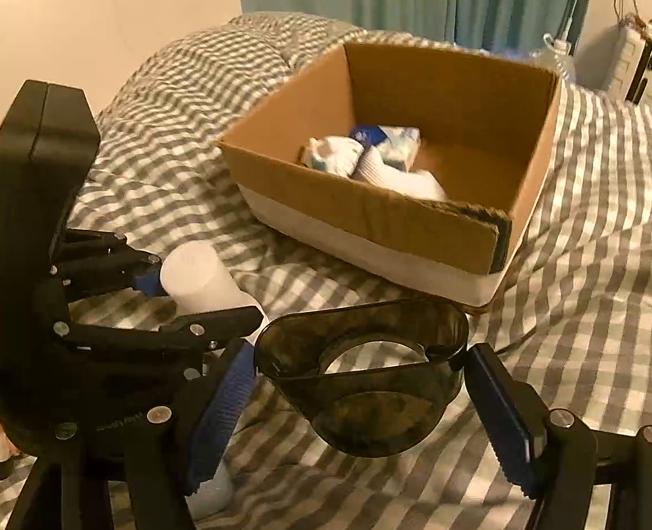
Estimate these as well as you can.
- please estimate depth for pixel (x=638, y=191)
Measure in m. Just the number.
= 0.211
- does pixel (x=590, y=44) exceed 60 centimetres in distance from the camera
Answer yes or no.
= yes
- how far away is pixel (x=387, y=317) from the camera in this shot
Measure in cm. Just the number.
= 13.6
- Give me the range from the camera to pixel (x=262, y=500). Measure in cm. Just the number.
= 15.4
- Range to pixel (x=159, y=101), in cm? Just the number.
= 37.3
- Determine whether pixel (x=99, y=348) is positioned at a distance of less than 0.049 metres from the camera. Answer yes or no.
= no
